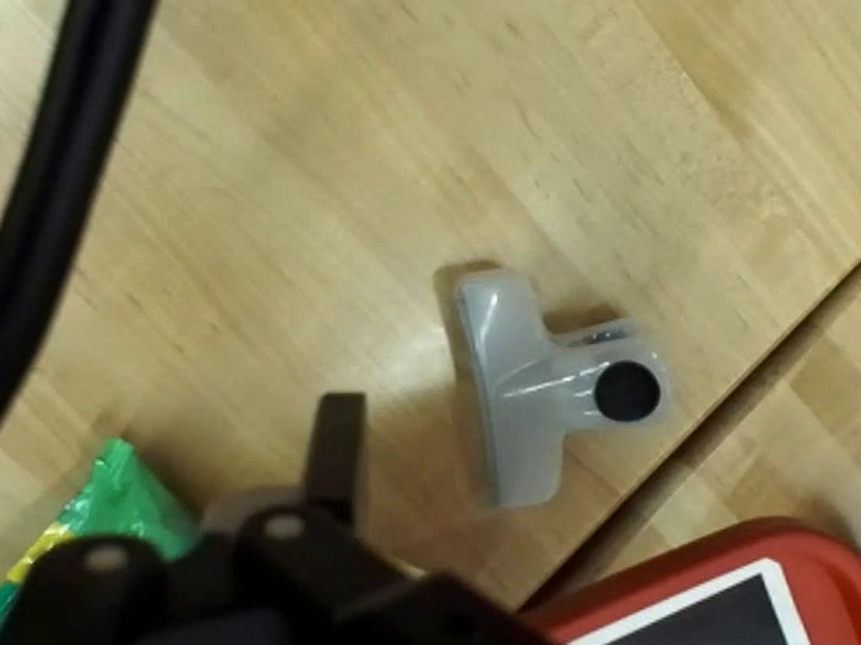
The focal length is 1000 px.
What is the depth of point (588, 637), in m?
0.272
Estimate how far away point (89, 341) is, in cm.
32.6
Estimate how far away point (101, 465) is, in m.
0.316
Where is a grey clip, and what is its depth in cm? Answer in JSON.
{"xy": [568, 382], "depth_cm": 34.1}
